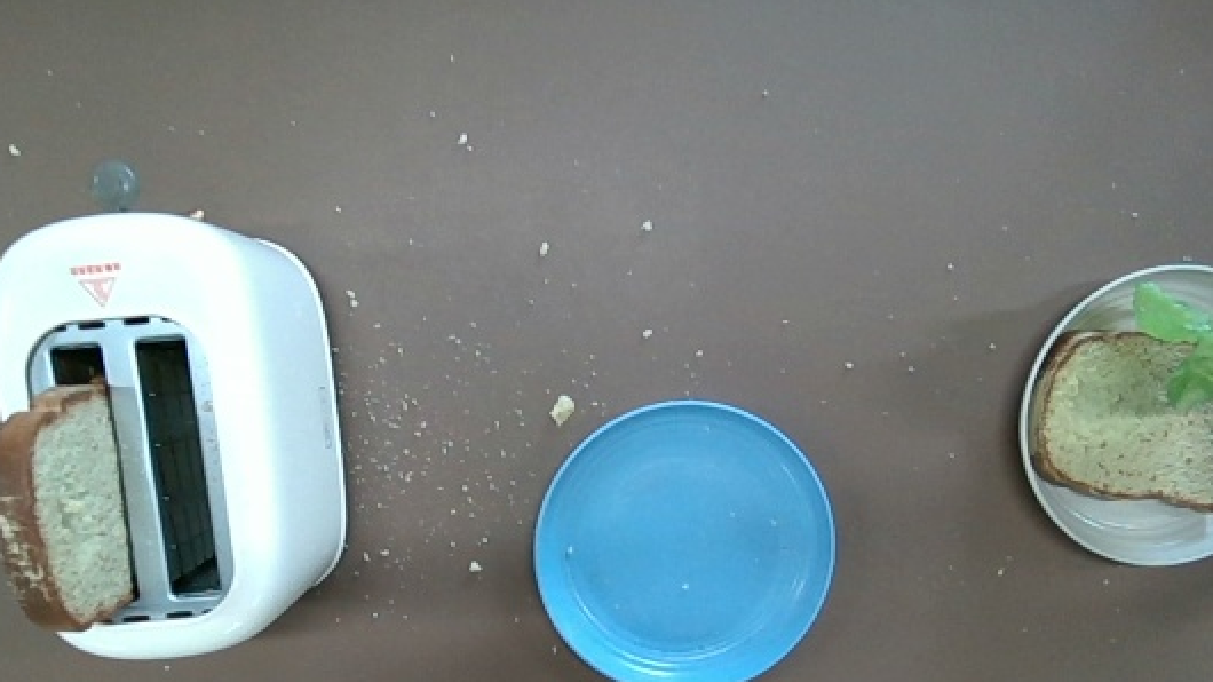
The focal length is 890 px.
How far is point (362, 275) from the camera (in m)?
0.58
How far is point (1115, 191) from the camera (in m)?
0.58
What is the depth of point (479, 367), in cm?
58.8
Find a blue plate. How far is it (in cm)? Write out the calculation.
Pixel: (687, 545)
Opposite edges: (578, 653), (790, 441)
Size in the image = √((790 - 578)² + (653 - 441)²) = 300 px
Physical size ≈ 19.8 cm
Distance from the camera = focal length × physical size / size in the image = 890 × 19.8 / 300 = 58.7 cm
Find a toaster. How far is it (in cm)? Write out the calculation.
Pixel: (193, 316)
Opposite edges: (140, 214), (203, 651)
Size in the image = √((203 - 140)² + (651 - 214)²) = 442 px
Physical size ≈ 21.4 cm
Distance from the camera = focal length × physical size / size in the image = 890 × 21.4 / 442 = 43.1 cm
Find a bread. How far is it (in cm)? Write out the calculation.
Pixel: (56, 500)
Opposite edges: (43, 394), (73, 630)
Size in the image = √((73 - 43)² + (630 - 394)²) = 238 px
Physical size ≈ 10.5 cm
Distance from the camera = focal length × physical size / size in the image = 890 × 10.5 / 238 = 39.3 cm
